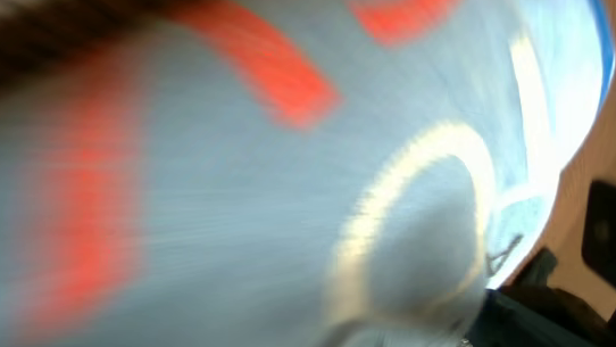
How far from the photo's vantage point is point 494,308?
8.4 centimetres

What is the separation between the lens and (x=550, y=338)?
0.068 m

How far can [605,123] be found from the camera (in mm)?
474

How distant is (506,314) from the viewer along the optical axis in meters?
0.080

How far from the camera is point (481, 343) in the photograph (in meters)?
0.090

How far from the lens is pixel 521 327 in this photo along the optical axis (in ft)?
0.245

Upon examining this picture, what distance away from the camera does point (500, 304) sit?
83 mm
